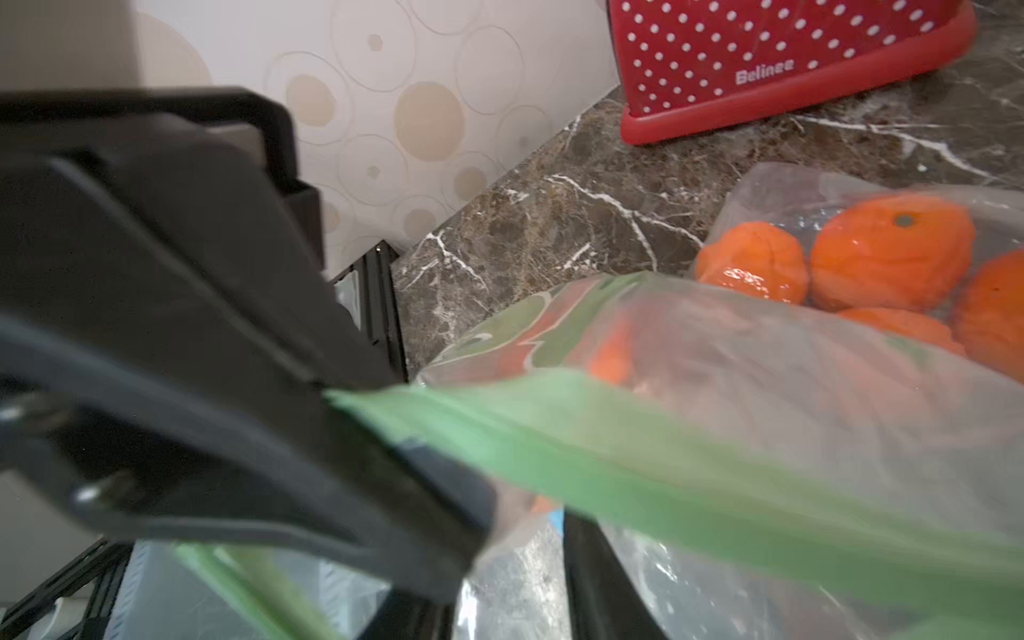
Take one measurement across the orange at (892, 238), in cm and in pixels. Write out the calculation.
Real size ≈ 6.1 cm
Opposite edges: (892, 307), (893, 196)
Apparent size = √((893 - 892)² + (307 - 196)²) = 111 px
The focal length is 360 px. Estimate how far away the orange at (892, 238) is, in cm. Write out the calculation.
Depth = focal length × real size / apparent size = 360 × 6.1 / 111 = 19.8 cm
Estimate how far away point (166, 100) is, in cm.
7.9
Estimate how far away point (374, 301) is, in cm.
54.3
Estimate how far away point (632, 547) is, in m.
0.244
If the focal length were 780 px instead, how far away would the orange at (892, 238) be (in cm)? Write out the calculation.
Depth = focal length × real size / apparent size = 780 × 6.1 / 111 = 42.9 cm
